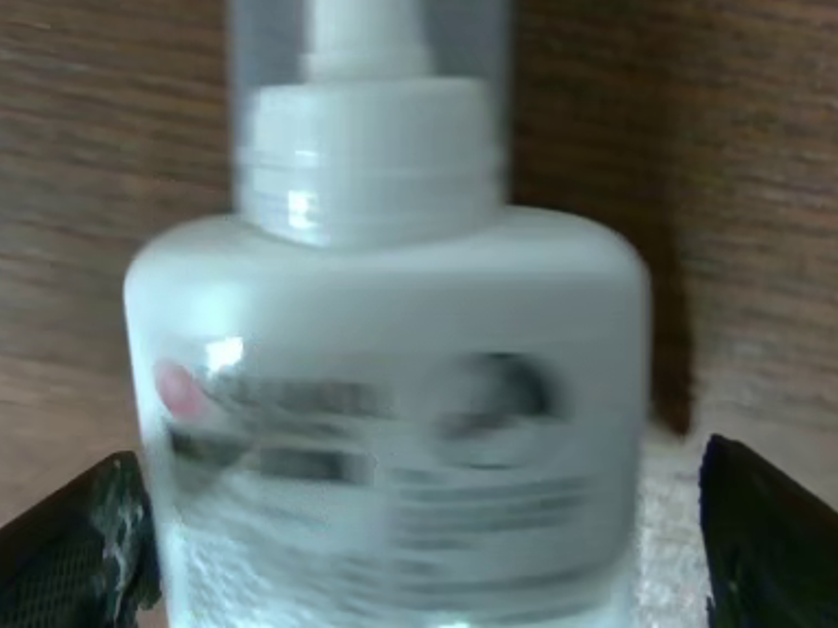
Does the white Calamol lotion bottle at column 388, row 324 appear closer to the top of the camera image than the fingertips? yes
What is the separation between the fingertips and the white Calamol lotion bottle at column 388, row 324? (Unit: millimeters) 33
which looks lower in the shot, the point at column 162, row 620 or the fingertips the point at column 162, row 620
